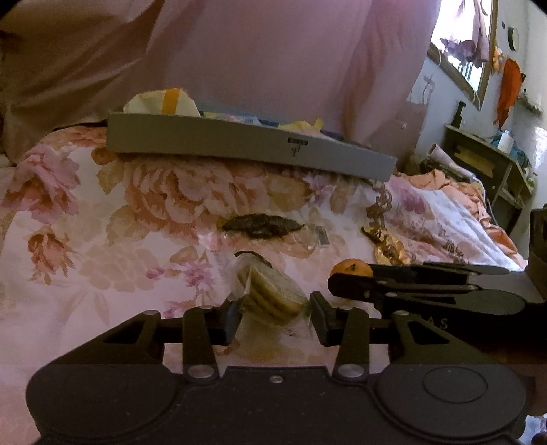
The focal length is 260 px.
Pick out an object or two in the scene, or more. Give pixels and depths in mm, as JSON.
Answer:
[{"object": "desk", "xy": [485, 164], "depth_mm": 796}]

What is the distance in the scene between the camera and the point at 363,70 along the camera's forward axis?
0.59m

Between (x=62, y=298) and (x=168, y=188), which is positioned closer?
(x=62, y=298)

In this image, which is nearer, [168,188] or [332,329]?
[332,329]

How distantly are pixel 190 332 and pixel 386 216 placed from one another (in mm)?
355

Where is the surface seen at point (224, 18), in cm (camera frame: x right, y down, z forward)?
(-10.2, -43.0, 36.3)

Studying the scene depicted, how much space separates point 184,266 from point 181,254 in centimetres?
1.4

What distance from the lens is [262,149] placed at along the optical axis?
23.7cm

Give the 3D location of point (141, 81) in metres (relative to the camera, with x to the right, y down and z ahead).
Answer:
(-0.245, -0.280, 0.354)

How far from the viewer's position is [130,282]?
164 mm

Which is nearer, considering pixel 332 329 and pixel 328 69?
pixel 332 329

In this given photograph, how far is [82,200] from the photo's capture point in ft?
0.60

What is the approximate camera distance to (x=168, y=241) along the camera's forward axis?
0.687 feet

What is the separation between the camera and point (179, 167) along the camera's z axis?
0.23 meters

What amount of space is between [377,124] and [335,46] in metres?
0.27

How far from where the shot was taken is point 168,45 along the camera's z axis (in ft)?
1.15

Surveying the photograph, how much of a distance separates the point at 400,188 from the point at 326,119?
358mm

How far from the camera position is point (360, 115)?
24.99 inches
